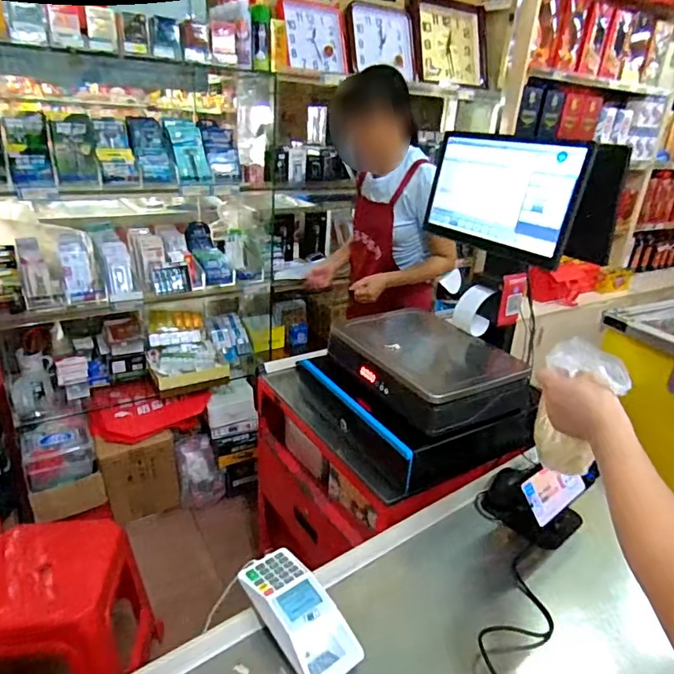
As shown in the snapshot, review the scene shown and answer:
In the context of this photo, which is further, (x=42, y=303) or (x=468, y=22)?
(x=468, y=22)

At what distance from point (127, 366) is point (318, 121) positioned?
1.150 m

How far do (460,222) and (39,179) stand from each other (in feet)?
3.596

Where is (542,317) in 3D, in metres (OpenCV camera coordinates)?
(1.020, -0.099, 2.441)

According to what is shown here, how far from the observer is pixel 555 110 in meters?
2.036

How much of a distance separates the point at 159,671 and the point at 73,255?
48.54 inches

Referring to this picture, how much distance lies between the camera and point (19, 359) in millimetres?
1571

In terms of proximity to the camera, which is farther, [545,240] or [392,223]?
[392,223]

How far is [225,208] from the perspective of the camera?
195.9 centimetres

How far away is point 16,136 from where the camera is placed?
129.3 cm

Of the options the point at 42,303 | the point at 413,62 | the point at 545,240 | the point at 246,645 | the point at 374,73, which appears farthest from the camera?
the point at 413,62

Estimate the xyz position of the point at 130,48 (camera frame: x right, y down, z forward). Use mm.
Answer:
(-517, -723, 1223)

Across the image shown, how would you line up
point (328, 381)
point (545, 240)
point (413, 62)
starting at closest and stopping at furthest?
point (545, 240) < point (328, 381) < point (413, 62)

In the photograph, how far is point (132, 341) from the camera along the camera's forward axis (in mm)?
1647

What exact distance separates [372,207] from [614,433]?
3.503 ft

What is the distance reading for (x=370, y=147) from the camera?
1384mm

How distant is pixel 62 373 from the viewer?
1618mm

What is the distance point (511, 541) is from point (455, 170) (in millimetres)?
738

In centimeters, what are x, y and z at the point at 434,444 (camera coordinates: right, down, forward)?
(17.7, 19.4, 89.6)

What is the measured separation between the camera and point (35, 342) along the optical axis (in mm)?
1589

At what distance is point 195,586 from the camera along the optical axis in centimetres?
149.3

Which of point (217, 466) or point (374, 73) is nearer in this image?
point (374, 73)

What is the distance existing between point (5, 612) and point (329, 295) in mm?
1488
